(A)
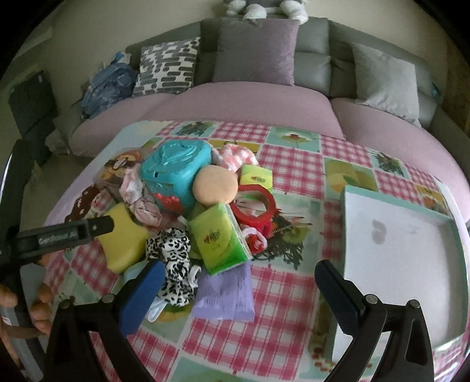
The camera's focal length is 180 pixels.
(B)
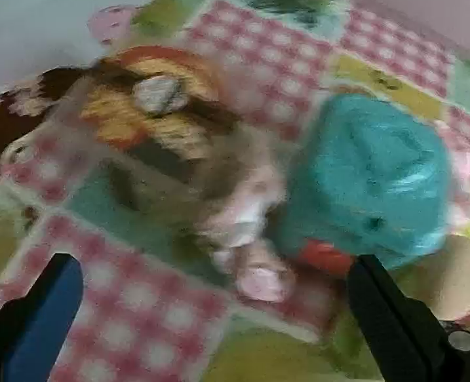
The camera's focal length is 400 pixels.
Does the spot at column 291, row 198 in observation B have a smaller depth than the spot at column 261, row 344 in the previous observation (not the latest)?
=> No.
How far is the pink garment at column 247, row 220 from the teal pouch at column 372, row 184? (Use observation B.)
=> 63 mm.
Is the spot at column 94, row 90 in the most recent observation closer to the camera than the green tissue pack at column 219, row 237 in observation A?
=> No.
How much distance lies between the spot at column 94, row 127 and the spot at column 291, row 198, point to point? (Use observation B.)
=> 111 mm.
